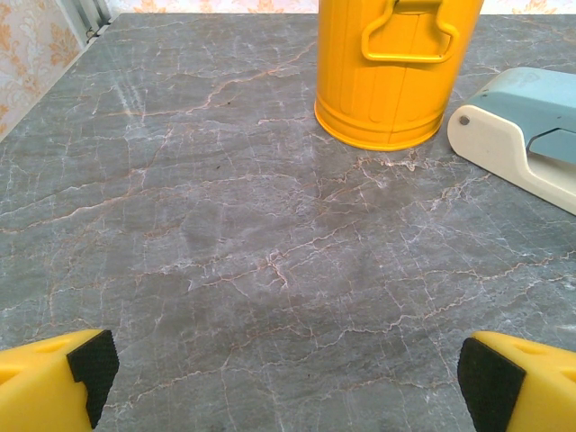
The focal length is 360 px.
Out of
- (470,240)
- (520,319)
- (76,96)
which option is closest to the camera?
(520,319)

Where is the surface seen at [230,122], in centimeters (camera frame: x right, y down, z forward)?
(-3.9, -7.0, 26.2)

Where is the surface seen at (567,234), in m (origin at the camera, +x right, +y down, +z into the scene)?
(0.151, 0.009, 0.187)

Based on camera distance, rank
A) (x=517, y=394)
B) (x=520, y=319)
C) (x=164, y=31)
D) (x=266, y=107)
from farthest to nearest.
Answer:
(x=164, y=31) > (x=266, y=107) > (x=520, y=319) > (x=517, y=394)

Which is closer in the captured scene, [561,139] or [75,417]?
[75,417]

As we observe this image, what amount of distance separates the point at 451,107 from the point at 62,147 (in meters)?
0.286

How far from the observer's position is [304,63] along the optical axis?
12.07 inches

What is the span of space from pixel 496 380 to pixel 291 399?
92 millimetres

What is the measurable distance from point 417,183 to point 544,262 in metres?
0.077

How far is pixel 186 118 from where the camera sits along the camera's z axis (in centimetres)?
26.8

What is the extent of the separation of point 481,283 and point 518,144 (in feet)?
0.267

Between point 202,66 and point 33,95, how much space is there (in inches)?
8.03

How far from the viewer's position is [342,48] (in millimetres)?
193

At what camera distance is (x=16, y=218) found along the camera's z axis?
21.7 cm

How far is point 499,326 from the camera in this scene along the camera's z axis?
16.0 centimetres

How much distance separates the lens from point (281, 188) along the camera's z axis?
0.219 m

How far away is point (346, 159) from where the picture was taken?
0.231 m

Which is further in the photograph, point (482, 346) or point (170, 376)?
point (170, 376)

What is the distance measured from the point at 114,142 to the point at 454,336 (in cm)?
24.7

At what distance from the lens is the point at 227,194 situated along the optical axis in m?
0.218

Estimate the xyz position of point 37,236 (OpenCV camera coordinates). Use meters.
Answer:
(-0.146, 0.012, 0.208)

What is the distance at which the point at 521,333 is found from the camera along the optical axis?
15.8cm

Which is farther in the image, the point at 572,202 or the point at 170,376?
the point at 572,202
